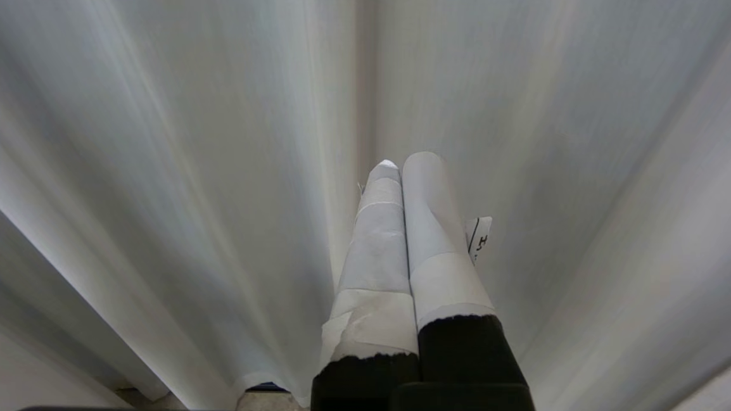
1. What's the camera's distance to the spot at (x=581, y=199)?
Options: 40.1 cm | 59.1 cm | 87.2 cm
40.1 cm
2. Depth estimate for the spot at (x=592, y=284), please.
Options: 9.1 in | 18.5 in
18.5 in
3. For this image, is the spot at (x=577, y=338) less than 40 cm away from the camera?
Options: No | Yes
No
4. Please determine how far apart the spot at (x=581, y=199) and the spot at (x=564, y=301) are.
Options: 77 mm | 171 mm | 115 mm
171 mm
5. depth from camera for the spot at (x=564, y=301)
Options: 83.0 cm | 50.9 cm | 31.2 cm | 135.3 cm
50.9 cm
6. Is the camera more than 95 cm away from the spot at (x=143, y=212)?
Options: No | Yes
No
